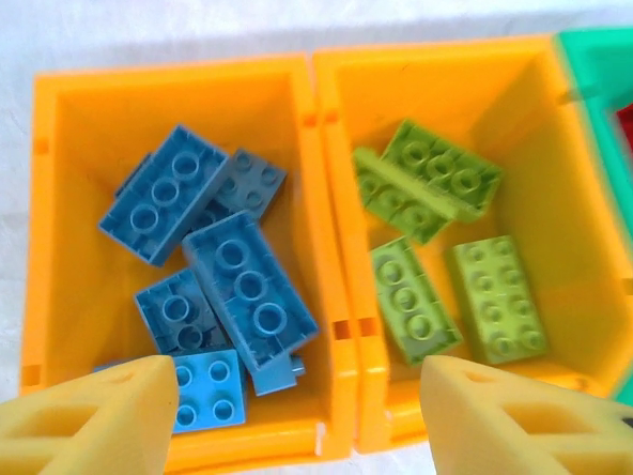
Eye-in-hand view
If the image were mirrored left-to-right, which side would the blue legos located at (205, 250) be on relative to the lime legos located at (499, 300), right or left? right
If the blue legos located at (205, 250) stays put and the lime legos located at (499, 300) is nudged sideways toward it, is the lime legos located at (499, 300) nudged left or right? left
